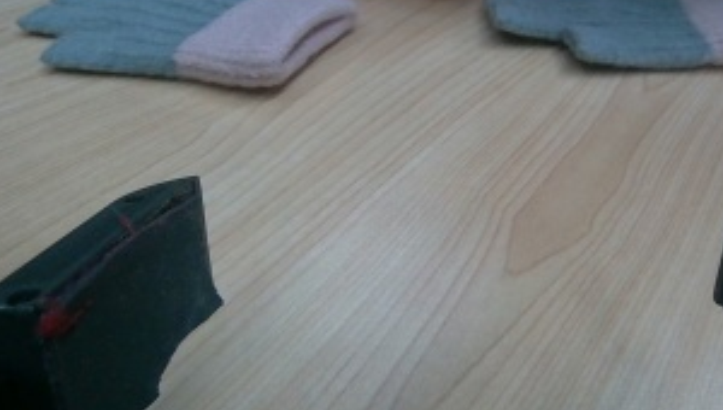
- the spot at (321, 131) distance to camera (cm): 20.9
- the spot at (198, 379) camera distance (cm): 13.7
- closest between the spot at (71, 280) and the spot at (654, 56): spot at (71, 280)
- more remote of the spot at (133, 309) and the spot at (680, 179): spot at (680, 179)
- the spot at (492, 85) range from camera (cm): 22.9
